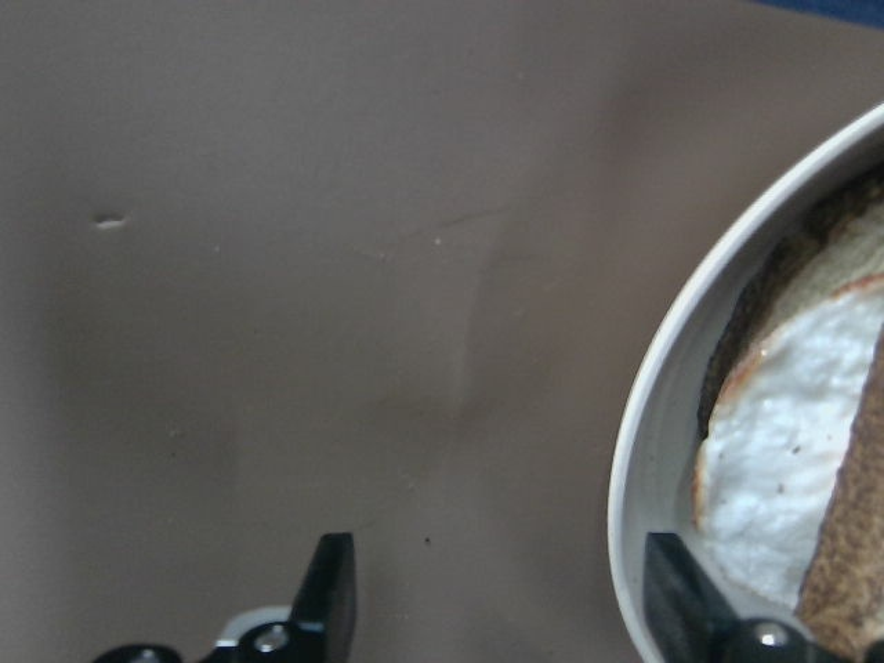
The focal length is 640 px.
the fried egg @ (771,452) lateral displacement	6 cm to the right.
